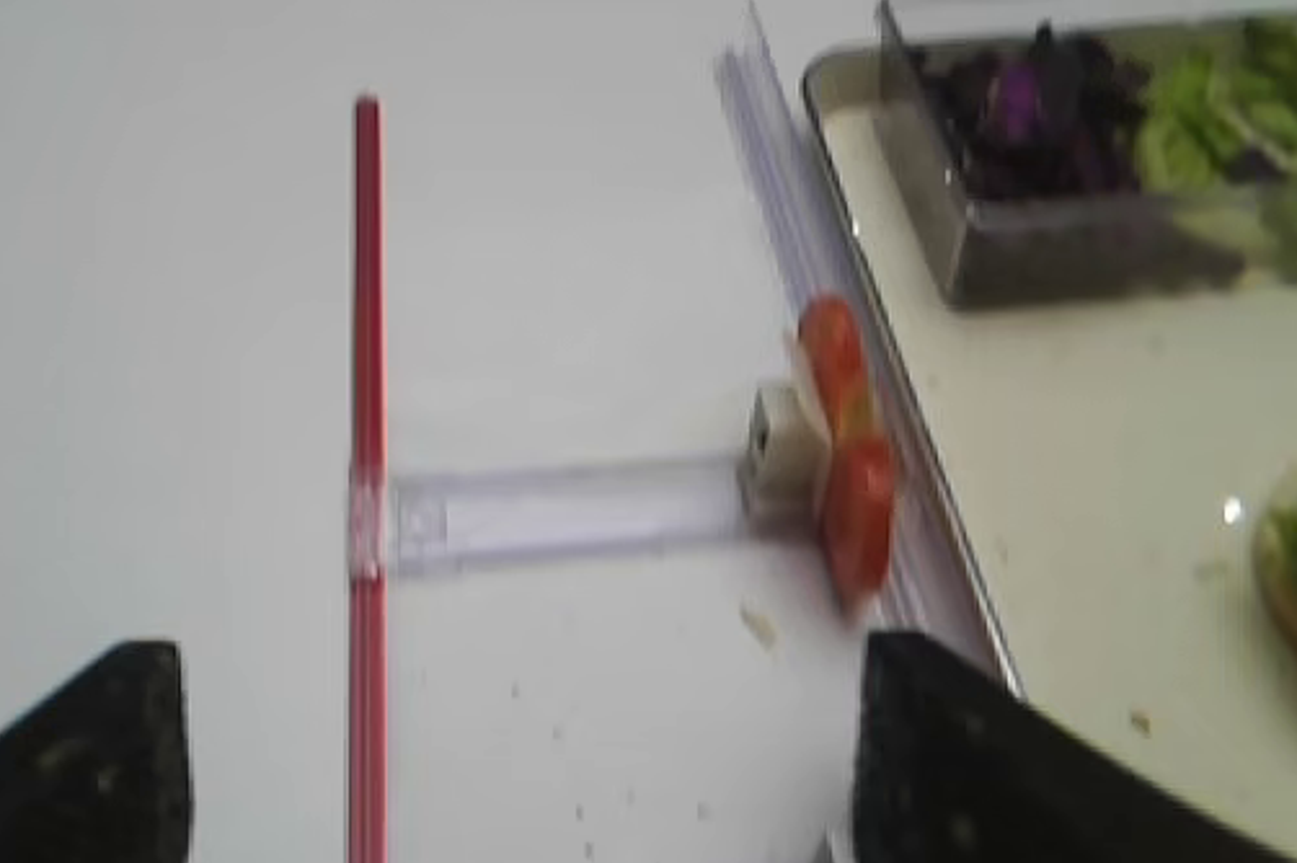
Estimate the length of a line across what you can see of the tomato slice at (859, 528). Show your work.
True size ≈ 5.0 cm
Opposite edges: (859, 437), (859, 603)
Size in the image = 603 - 437 = 166 px
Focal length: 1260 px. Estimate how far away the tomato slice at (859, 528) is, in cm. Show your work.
Distance = focal length · true size / size in the image = 1260 · 5.0 / 166 = 38.0 cm
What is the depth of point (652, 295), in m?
0.48
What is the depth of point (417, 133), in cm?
54.7
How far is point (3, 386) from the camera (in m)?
0.47
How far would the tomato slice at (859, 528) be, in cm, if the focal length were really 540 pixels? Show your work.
Distance = focal length · true size / size in the image = 540 · 5.0 / 166 = 16.3 cm
